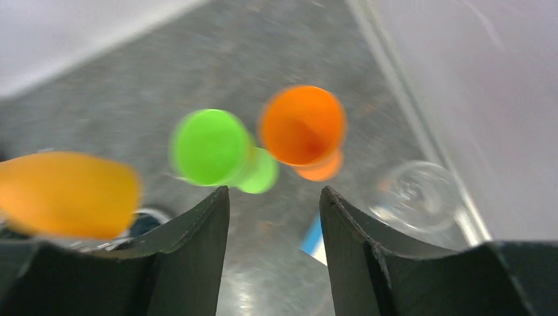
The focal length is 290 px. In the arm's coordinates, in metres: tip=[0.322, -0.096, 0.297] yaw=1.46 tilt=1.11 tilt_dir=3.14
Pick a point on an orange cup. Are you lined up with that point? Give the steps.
Orange cup: at (303, 122)
Spot straight below the gripper: (317, 208)
Offset right in the picture ≈ -0.002 m
Offset up in the picture ≈ 0.086 m
Picture right, in the arm's axes = (cos(yaw), sin(yaw)) = (cos(1.46), sin(1.46)) = (0.111, 0.994)
Picture up, in the arm's axes = (-sin(yaw), cos(yaw)) = (-0.994, 0.111)
Move = offset right * picture right + offset up * picture up = -0.002 * (0.111, 0.994) + 0.086 * (-0.994, 0.111) = (-0.086, 0.008) m
Goal = tip + move = (0.322, -0.096) + (-0.086, 0.008) = (0.236, -0.088) m
Length of the move = sqrt((-0.086)^2 + 0.008^2) = 0.086 m
Lined up (within 0.02 m)? 0.086 >= 0.02, so no
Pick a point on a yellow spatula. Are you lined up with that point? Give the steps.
Yellow spatula: at (70, 192)
Spot straight below the gripper: (317, 208)
Offset right in the picture ≈ -0.187 m
Offset up in the picture ≈ 0.005 m
Picture right, in the arm's axes = (cos(yaw), sin(yaw)) = (cos(1.46), sin(1.46)) = (0.111, 0.994)
Picture up, in the arm's axes = (-sin(yaw), cos(yaw)) = (-0.994, 0.111)
Move = offset right * picture right + offset up * picture up = -0.187 * (0.111, 0.994) + 0.005 * (-0.994, 0.111) = (-0.026, -0.185) m
Goal = tip + move = (0.322, -0.096) + (-0.026, -0.185) = (0.296, -0.281) m
Length of the move = sqrt((-0.026)^2 + (-0.185)^2) = 0.187 m
Lined up (within 0.02 m)? 0.187 >= 0.02, so no
